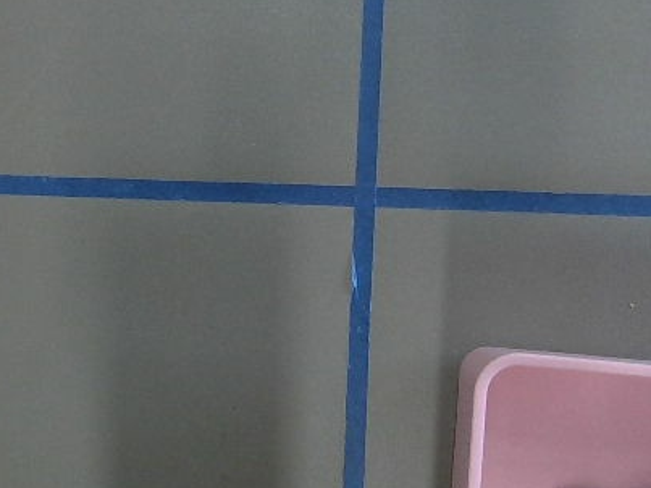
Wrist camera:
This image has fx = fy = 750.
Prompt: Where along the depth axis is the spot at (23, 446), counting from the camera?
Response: It's about 37.3 centimetres away.

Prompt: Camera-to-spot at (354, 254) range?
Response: Around 36.8 centimetres.

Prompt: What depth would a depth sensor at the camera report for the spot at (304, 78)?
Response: Its depth is about 37.0 centimetres.

